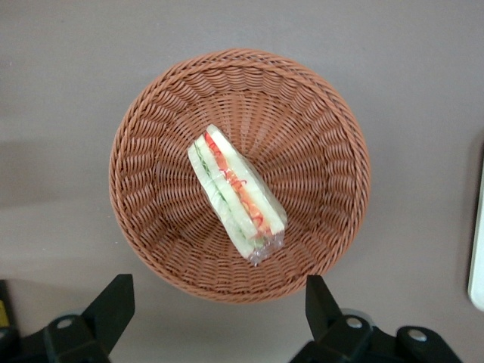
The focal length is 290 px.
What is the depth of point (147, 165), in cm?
35.9
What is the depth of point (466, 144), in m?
0.369
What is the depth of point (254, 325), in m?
0.436
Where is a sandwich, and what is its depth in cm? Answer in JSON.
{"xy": [235, 190], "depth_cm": 28.5}
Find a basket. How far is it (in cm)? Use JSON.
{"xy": [159, 226], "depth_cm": 37.4}
